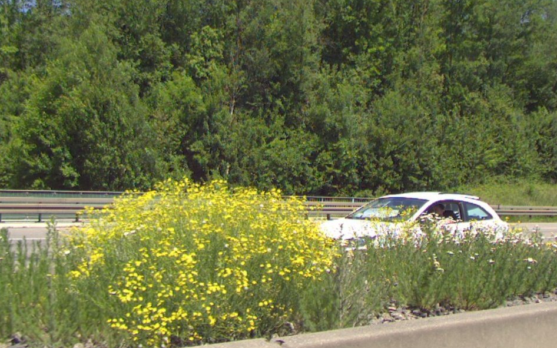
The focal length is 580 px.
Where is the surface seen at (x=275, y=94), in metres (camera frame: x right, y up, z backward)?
(-0.38, 6.00, -46.03)

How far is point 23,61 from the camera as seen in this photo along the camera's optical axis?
46550 mm

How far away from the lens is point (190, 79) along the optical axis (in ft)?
126

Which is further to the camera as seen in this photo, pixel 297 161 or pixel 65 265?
pixel 297 161

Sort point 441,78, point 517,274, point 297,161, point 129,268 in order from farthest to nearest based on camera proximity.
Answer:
point 441,78, point 297,161, point 517,274, point 129,268

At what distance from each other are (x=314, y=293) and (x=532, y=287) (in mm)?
2752

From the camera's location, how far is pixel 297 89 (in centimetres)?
4525

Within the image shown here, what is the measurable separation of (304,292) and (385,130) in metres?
37.2

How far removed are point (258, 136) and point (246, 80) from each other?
6.99m

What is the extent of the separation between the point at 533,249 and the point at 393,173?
34.2m

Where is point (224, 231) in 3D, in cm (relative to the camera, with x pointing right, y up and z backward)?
(-34, -34, -355)

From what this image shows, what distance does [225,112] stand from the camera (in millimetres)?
39037

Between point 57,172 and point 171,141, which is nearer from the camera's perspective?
point 57,172

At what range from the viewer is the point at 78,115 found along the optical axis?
84.2 feet

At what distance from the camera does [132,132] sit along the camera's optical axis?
2925 centimetres

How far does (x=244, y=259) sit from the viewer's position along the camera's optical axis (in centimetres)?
302

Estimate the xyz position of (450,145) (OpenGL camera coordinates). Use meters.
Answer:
(12.32, 1.98, -43.80)

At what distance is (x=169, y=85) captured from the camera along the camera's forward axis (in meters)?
39.3

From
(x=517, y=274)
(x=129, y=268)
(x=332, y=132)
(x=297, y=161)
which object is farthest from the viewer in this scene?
(x=332, y=132)

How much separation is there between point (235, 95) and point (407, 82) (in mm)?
13495

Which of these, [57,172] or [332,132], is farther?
[332,132]

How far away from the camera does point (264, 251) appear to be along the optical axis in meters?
3.15

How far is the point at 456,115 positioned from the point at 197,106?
63.0 ft
